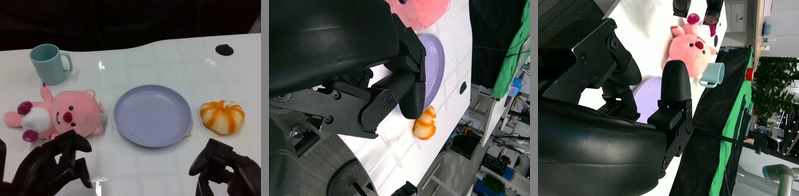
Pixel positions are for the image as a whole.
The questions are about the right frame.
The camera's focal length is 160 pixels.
please estimate depth for the doll at 691,49
0.431 m
What's the z-distance of the surface at 687,46 from the camera?
0.433 m
Calculate the distance from the surface at 687,46 to the doll at 691,49.
0.014 m
